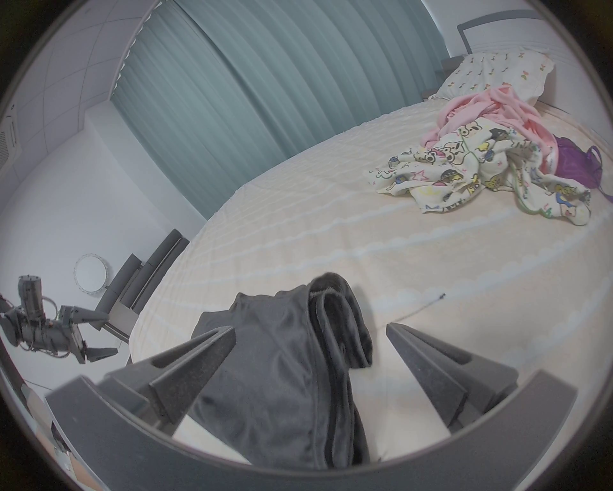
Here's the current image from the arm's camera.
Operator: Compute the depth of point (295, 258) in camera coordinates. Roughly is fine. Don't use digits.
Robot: twenty-eight centimetres
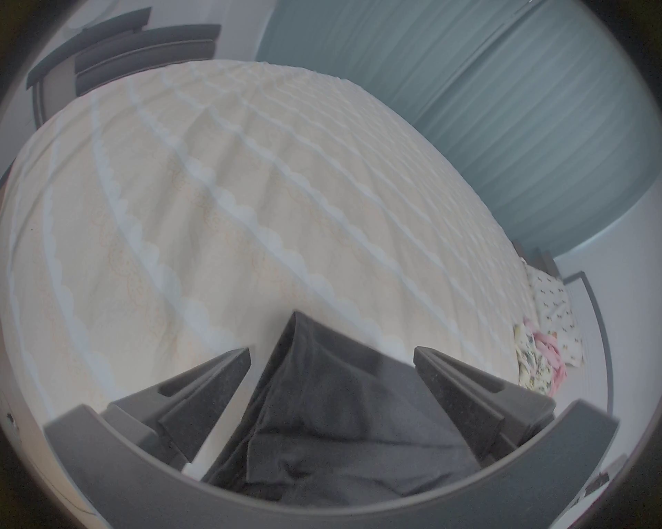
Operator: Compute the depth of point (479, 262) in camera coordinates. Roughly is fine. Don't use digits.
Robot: thirty-four centimetres
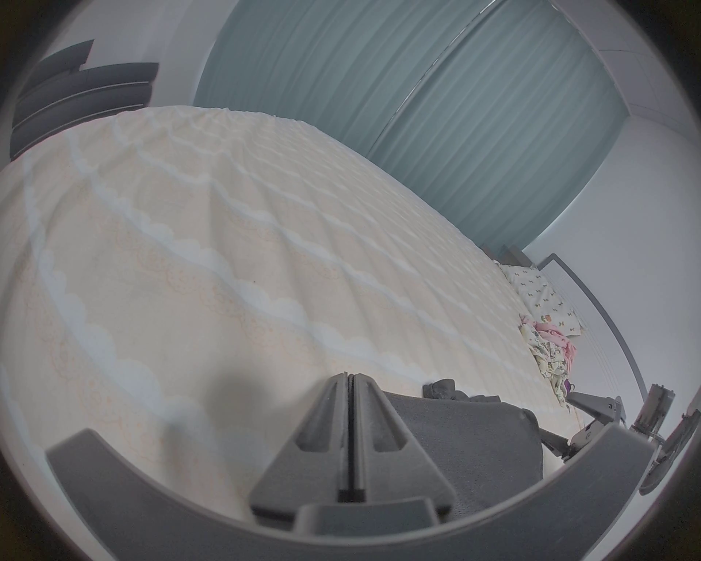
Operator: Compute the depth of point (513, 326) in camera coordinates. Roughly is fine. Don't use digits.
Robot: forty-five centimetres
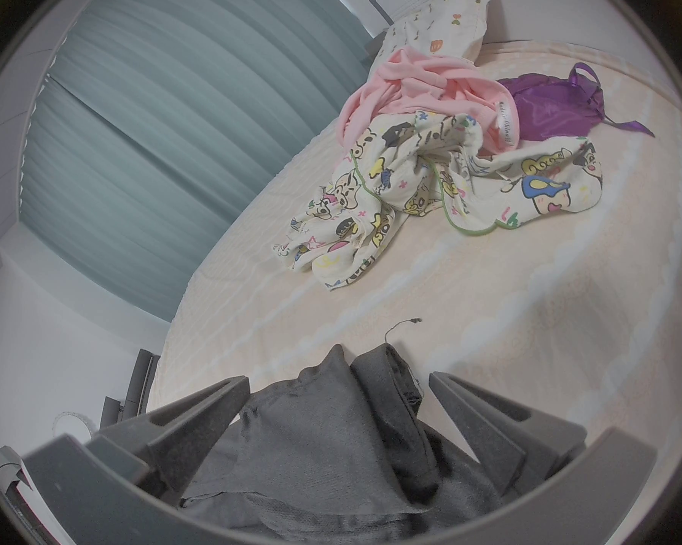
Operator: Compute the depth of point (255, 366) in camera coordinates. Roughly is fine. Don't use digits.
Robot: twenty-three centimetres
